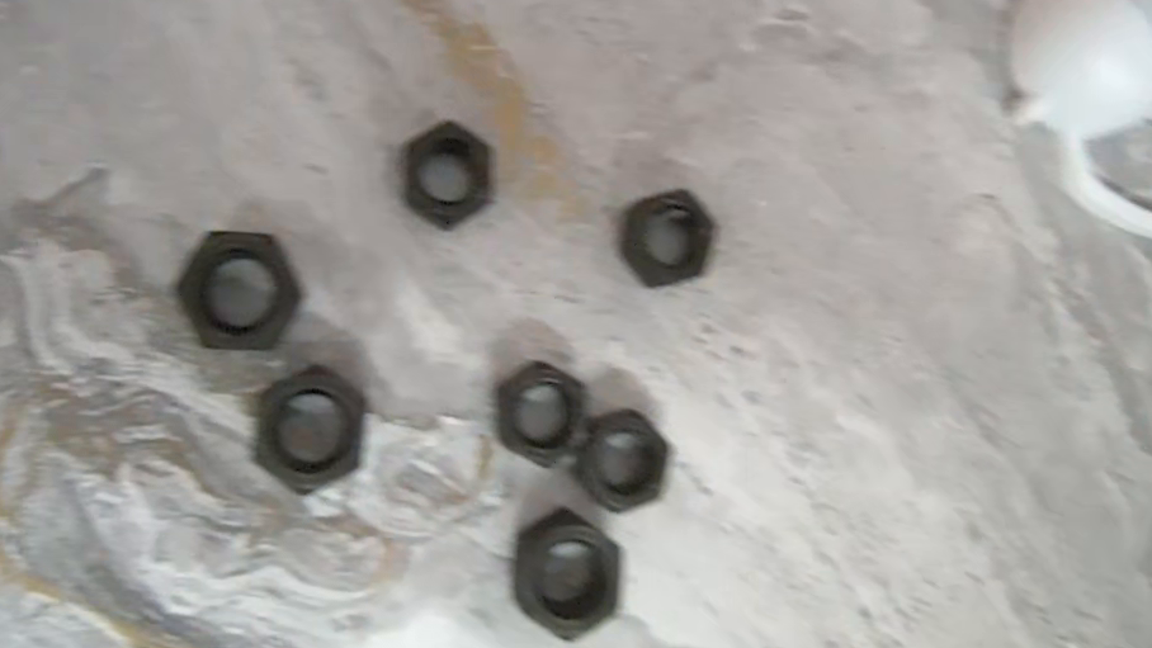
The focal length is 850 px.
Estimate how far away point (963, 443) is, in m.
0.195
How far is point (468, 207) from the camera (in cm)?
16.7
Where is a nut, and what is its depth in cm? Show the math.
Pixel: (239, 289)
Endpoints: (178, 290), (300, 290)
Apparent size = 300 - 178 = 122 px
Actual size: about 2.2 cm
Distance = focal length * actual size / apparent size = 850 * 2.2 / 122 = 15.3 cm
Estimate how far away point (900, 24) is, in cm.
19.7
